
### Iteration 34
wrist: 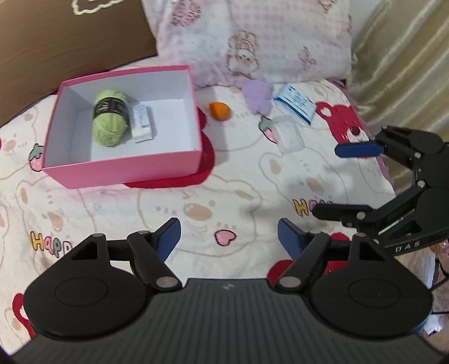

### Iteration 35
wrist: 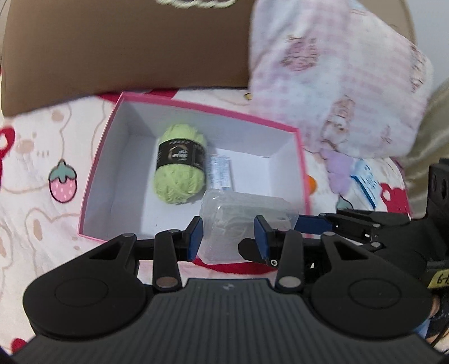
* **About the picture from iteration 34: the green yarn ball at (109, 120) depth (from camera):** 35 cm
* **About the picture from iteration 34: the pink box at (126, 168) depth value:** 32 cm

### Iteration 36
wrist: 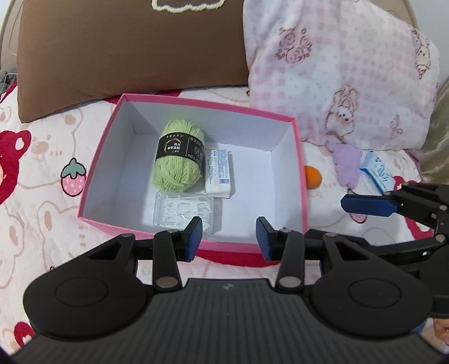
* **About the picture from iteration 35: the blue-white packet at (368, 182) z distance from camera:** 47 cm
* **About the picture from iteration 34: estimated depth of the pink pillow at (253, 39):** 46 cm
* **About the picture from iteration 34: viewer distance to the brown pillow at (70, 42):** 31 cm
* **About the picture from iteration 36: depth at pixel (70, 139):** 35 cm
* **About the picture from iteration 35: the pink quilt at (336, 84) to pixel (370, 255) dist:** 40 cm
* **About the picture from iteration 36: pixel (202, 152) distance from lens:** 33 cm
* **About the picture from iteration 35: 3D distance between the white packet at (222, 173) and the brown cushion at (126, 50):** 28 cm
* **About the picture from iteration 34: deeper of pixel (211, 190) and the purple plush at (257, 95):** the purple plush at (257, 95)
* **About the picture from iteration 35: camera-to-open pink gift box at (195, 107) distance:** 29 cm
